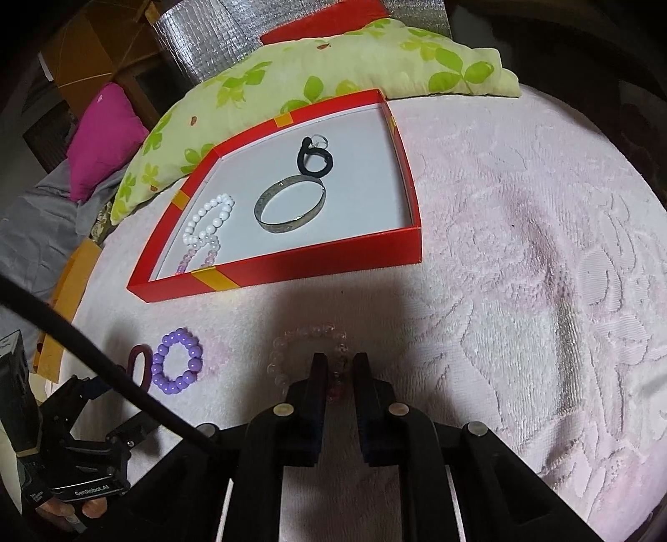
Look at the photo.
Query: Identify the one closer to the camera: the spot at x=202, y=383 or the spot at x=327, y=200. Return JSON.
Result: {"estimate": "spot at x=202, y=383"}
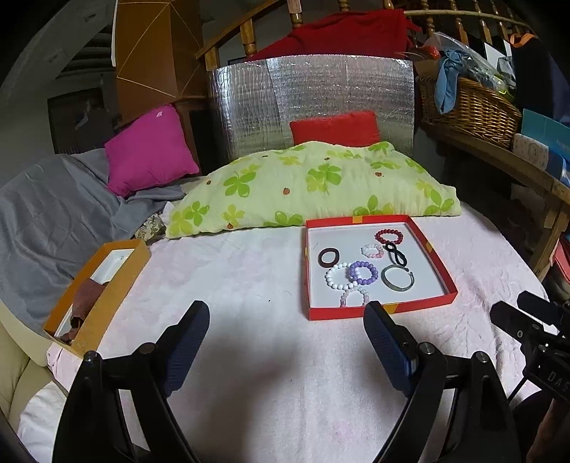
Query: Identify the one closer to the camera: the spot at x=471, y=244 or the spot at x=193, y=74. Return JSON.
Result: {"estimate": "spot at x=471, y=244"}
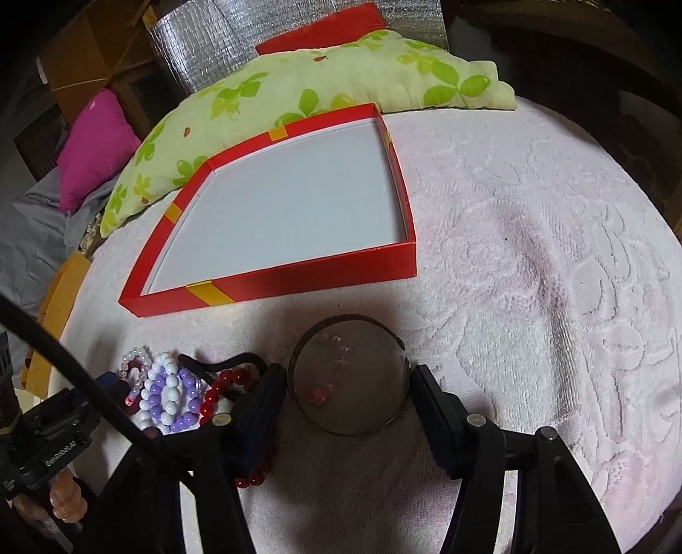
Query: Identify the one closer to the camera: the spot at x=337, y=243 or the spot at x=349, y=118. Return JSON.
Result: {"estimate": "spot at x=337, y=243"}
